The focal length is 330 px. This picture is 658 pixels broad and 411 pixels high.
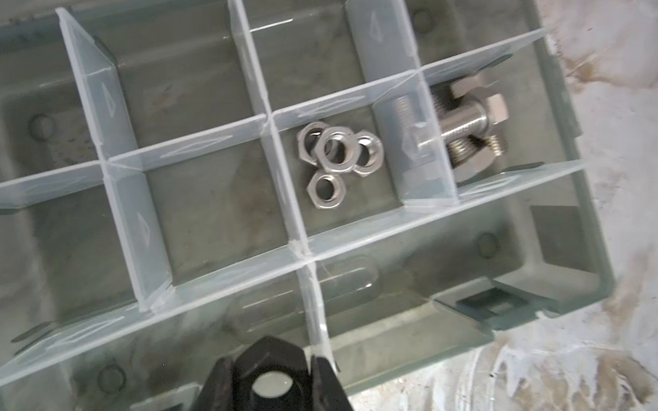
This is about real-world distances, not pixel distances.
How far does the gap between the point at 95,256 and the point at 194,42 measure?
130 mm

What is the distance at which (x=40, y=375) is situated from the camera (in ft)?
0.501

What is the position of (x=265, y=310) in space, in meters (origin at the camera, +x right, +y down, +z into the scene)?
(-0.039, 0.059, 0.200)

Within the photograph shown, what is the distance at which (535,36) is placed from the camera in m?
0.179

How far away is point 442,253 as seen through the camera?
0.227 meters

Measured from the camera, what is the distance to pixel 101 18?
138mm

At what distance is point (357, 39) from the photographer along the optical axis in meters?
0.207

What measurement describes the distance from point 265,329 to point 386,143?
12.8 cm

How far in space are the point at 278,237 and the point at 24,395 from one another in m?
0.144

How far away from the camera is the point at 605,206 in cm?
25.7

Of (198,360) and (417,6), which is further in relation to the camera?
(417,6)

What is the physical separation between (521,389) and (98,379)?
0.262 meters

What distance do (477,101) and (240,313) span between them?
17.5 cm

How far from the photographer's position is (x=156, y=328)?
183 mm

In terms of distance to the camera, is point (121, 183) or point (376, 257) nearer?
point (121, 183)

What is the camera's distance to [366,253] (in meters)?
0.215

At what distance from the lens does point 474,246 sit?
0.232 m

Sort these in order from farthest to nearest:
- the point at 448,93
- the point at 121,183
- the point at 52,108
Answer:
the point at 448,93
the point at 52,108
the point at 121,183

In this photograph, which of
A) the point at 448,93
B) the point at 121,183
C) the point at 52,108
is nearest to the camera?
the point at 121,183

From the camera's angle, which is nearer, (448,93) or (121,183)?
(121,183)

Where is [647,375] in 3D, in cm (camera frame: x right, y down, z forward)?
(21.0, 10.6, 26.4)

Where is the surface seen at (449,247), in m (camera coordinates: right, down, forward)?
(0.074, 0.025, 0.228)

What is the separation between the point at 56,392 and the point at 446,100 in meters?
0.273
